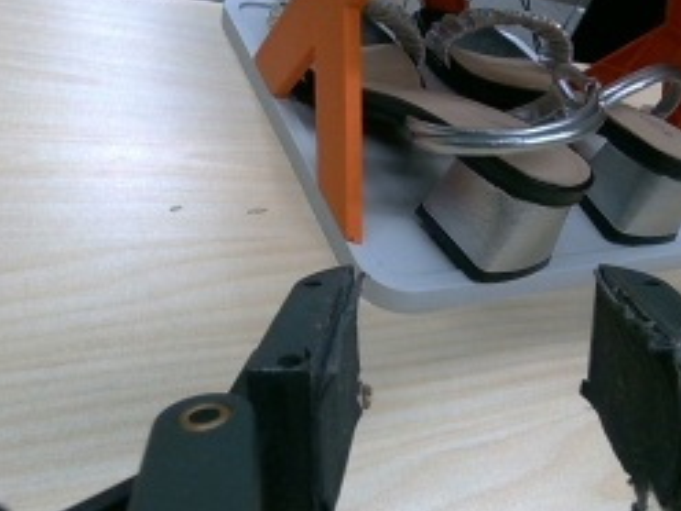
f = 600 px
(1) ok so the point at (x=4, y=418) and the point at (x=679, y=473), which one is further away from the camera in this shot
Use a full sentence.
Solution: Between the point at (x=4, y=418) and the point at (x=679, y=473), the one lying at greater depth is the point at (x=4, y=418).
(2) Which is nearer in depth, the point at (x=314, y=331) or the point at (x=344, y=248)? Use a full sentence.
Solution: Looking at the point at (x=314, y=331) and the point at (x=344, y=248), the camera sits closer to the point at (x=314, y=331).
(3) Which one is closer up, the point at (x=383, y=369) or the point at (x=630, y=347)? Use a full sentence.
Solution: Between the point at (x=383, y=369) and the point at (x=630, y=347), the one more in the foreground is the point at (x=630, y=347).
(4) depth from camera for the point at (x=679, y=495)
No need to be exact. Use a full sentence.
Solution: From the viewpoint of this photo, the point at (x=679, y=495) is 7 centimeters away.
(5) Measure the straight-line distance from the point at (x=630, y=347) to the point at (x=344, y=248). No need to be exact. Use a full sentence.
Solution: The segment joining the point at (x=630, y=347) and the point at (x=344, y=248) has a length of 17 centimeters.
